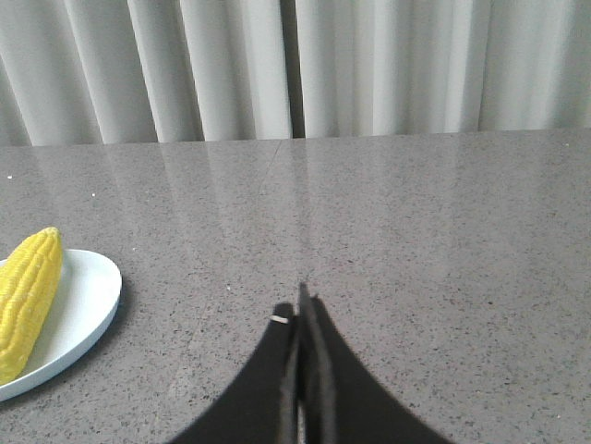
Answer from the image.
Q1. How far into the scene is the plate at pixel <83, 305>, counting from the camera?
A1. 40.5 cm or so.

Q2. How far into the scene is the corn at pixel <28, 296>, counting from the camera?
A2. 36.3 cm or so.

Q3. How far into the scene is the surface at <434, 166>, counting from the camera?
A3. 61.9 cm or so.

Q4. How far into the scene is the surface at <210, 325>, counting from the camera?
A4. 37.2 cm or so.

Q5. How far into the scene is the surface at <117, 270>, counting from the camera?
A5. 41.7 cm or so.

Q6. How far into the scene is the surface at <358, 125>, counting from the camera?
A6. 76.7 cm or so.

